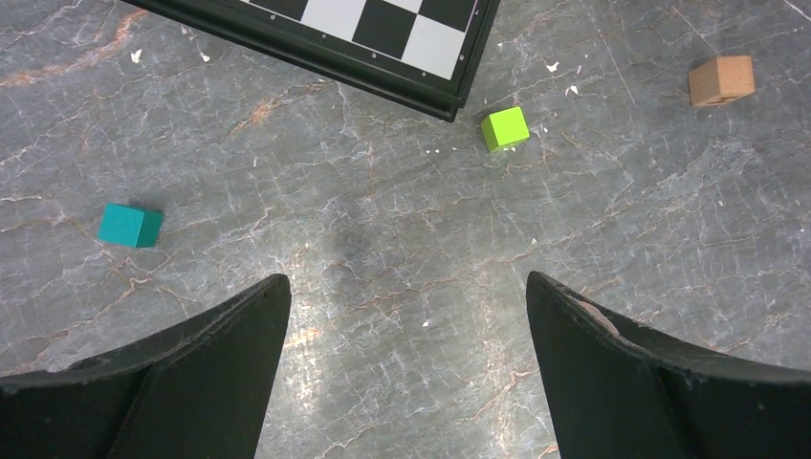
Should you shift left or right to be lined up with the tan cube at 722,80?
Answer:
Right, no doubt.
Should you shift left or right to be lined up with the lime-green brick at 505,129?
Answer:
Right, no doubt.
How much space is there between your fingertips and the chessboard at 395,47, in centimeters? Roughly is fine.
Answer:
That's about 19 centimeters.
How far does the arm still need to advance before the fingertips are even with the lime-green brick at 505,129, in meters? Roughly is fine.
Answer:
0.17 meters forward.
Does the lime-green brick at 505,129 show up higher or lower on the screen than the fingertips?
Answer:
The lime-green brick at 505,129 is higher in the photo.
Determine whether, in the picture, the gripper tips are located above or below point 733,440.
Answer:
In the picture, the gripper tips are above point 733,440.
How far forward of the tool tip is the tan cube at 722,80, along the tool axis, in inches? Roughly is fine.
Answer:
Looks like 8 inches.
